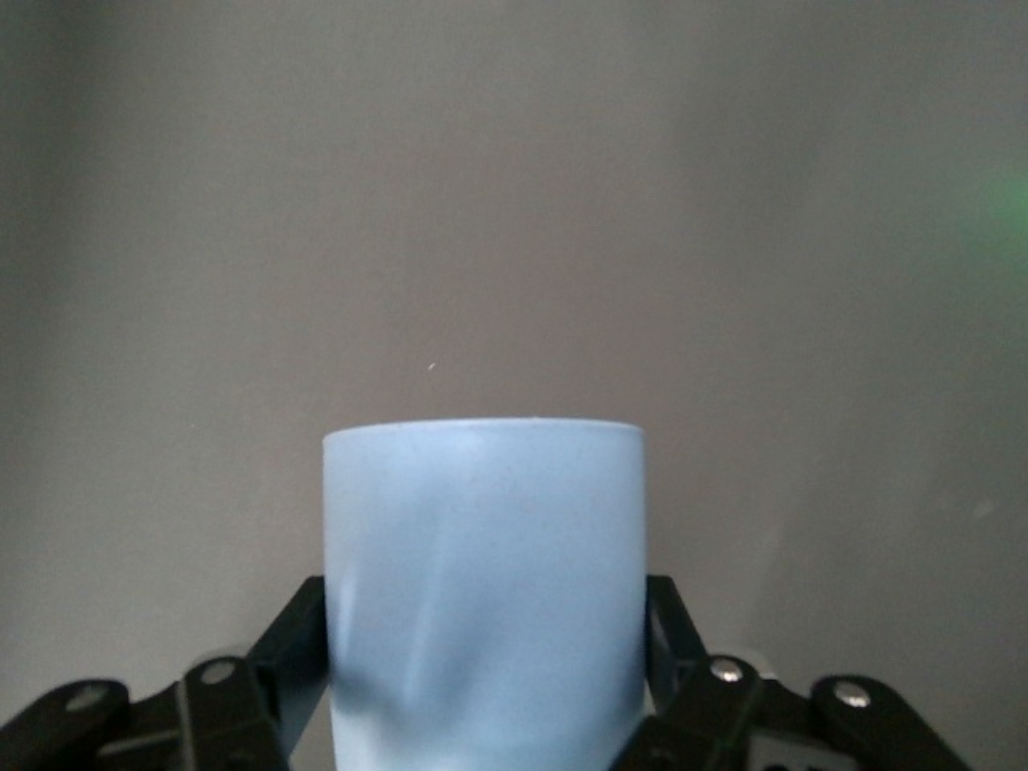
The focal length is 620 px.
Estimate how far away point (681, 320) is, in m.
0.523
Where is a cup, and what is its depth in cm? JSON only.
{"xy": [487, 538], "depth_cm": 10.6}
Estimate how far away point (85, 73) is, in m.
0.461
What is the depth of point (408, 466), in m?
0.108
